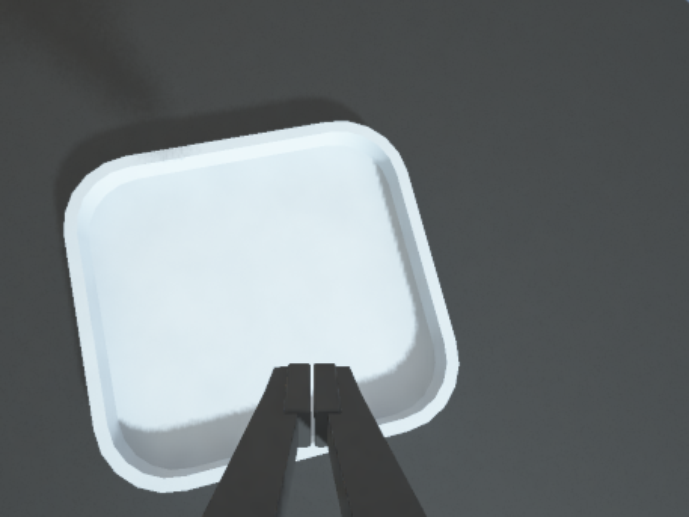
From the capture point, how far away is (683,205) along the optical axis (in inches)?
13.12

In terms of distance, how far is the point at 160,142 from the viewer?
270mm

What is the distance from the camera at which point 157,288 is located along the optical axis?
0.245 metres

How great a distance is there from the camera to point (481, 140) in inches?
12.40

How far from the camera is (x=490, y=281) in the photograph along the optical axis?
29.1 cm

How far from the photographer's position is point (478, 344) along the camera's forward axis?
0.279 metres

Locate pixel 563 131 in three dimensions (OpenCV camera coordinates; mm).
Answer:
(156, -90, 329)

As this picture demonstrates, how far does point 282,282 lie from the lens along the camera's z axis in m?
0.261

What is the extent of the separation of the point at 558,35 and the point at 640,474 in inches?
12.36

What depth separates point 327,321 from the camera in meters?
0.261

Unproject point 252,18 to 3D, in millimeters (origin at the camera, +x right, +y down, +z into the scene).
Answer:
(-67, -169, 304)

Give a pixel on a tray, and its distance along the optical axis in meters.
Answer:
[249, 293], 0.255 meters
